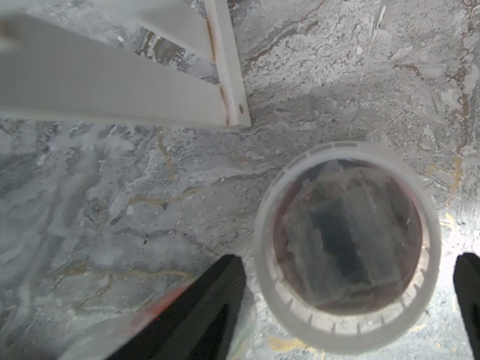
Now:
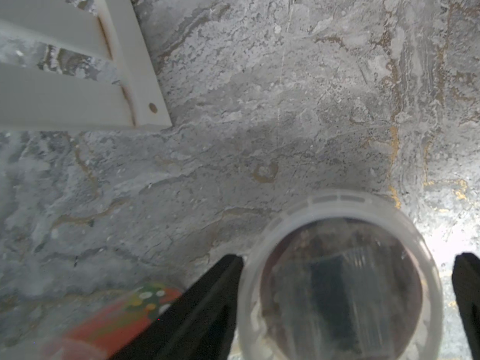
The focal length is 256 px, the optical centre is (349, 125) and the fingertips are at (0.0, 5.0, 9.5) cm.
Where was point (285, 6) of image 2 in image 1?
[369, 30]
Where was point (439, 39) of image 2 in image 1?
out of view
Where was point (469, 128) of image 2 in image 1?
out of view
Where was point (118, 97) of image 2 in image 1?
[217, 97]
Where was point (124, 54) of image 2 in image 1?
[225, 57]
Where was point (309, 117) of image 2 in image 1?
[379, 137]
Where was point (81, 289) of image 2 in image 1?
[147, 265]
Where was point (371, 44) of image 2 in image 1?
[446, 77]
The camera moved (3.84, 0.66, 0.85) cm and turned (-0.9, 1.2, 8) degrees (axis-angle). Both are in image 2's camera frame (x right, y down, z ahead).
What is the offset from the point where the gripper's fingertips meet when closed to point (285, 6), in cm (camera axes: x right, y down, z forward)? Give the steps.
Same point in image 1: (369, 30)
Lens distortion: small
Corrected for the turn = (369, 30) rotated by (0.9, -1.2, -8) degrees = (350, 24)
Parallax in x = 350 − 285 = 65 px
Pixels from centre = 350 − 349 = 1 px
Depth = (focal length × move right − pixels from centre × move ahead) ÷ parallax = (256 × 3.84 − 1 × 0.85) ÷ 65 = (983.04 − 0.85) ÷ 65 = 982.19 ÷ 65 = 15.1 cm
Right of the camera ≈ -3.8 cm
Down from the camera ≈ -6.5 cm
From the fingertips = (right, down, depth) − fingertips = (-3.8, -6.5, 15.1) − (0.0, 5.0, 9.5) = (-3.8, -11.5, 5.6) cm
Between the fingers? no
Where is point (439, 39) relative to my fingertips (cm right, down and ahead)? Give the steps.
Same point in image 1: out of view, so can't triangulate
Estimated depth ≈ 14.8 cm
Right of the camera ≈ 5.2 cm
Down from the camera ≈ -4.6 cm
From the fingertips = (right, down, depth) − fingertips = (5.2, -4.6, 14.8) − (0.0, 5.0, 9.5) = (5.2, -9.6, 5.3) cm
Between the fingers? no
